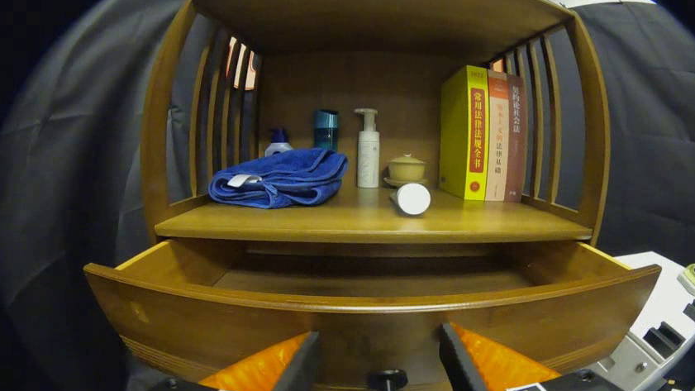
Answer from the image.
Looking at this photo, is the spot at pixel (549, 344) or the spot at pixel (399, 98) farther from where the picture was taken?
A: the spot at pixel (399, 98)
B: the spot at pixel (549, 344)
A
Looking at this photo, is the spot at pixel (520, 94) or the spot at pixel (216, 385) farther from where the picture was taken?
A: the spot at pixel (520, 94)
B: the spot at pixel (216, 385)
A
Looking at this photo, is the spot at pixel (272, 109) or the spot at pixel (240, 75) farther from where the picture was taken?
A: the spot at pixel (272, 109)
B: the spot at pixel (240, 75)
A
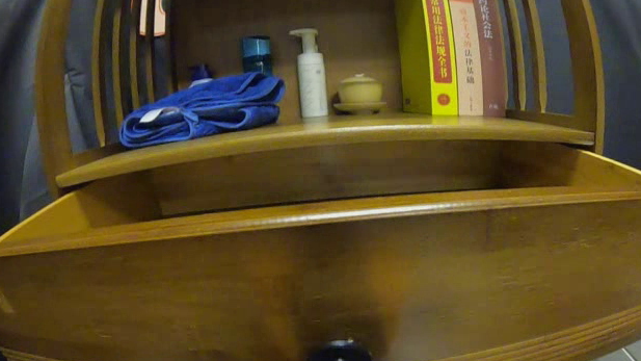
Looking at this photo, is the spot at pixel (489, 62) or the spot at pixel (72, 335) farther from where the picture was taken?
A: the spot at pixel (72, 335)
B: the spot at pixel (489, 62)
B
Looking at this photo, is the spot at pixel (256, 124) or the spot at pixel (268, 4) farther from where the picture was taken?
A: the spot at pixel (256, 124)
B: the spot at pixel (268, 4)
B
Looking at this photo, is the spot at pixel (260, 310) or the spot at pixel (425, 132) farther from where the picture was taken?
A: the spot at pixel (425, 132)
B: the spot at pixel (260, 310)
A
